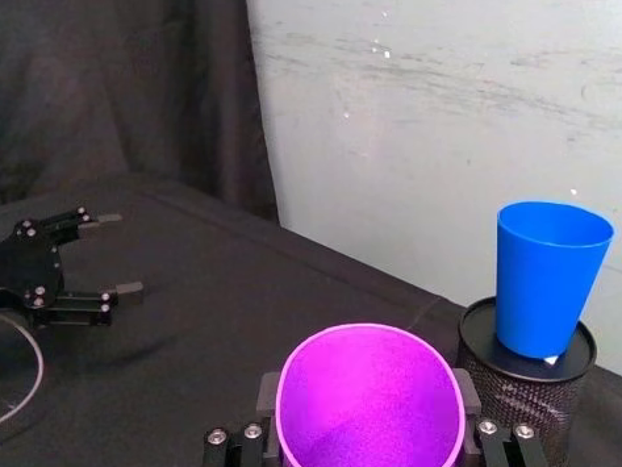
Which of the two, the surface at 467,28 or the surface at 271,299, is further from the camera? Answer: the surface at 467,28
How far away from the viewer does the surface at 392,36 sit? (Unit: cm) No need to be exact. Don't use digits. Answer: seventy-nine centimetres
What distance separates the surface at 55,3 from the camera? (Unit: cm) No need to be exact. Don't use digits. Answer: seventy-three centimetres
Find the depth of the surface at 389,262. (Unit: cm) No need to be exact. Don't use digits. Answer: ninety-seven centimetres
